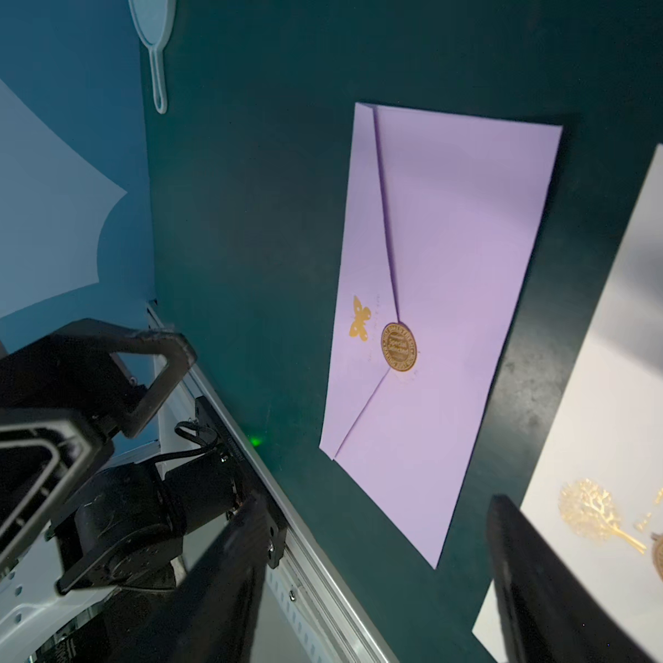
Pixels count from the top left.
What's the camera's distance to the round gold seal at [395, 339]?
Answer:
20.5 cm
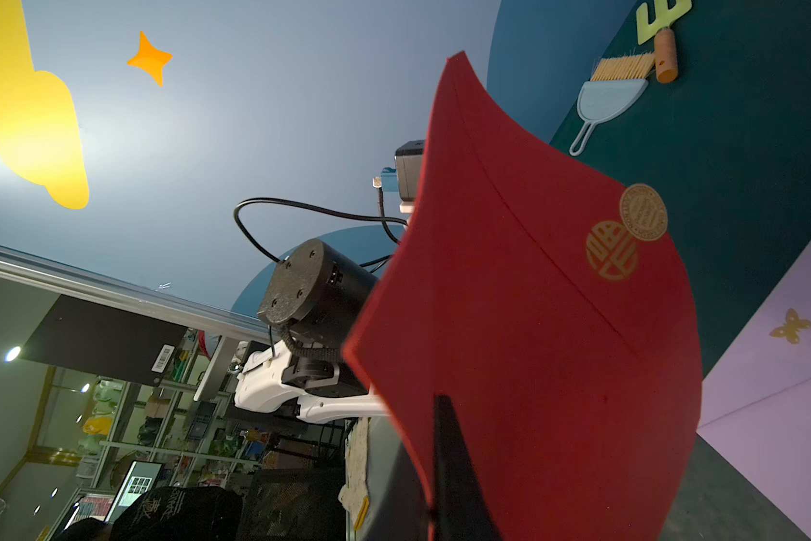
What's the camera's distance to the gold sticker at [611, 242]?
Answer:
13.5 cm
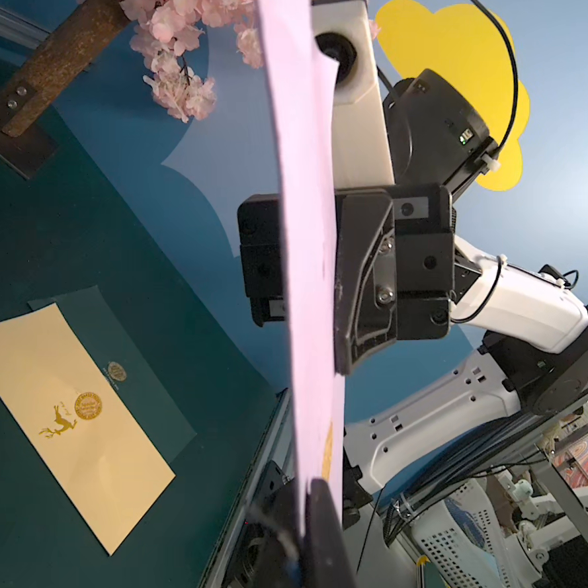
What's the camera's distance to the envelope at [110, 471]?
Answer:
41.8 cm
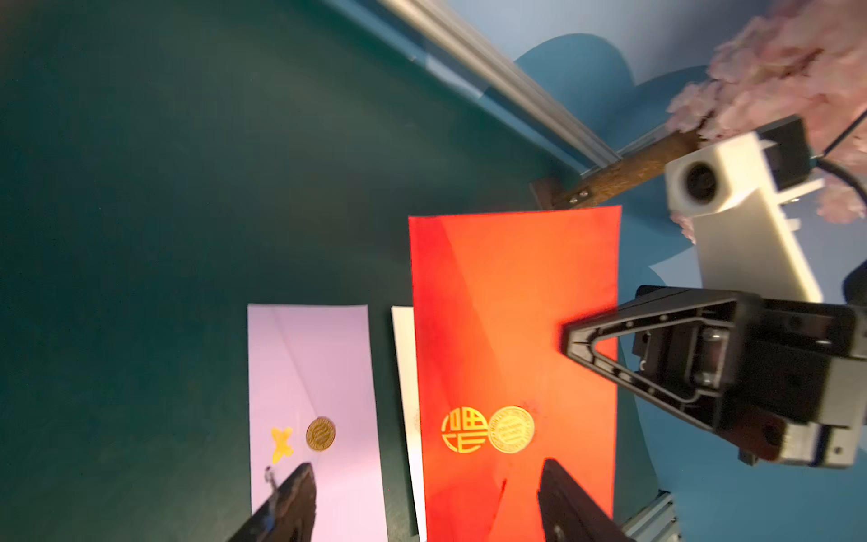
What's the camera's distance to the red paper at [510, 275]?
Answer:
14.7 cm
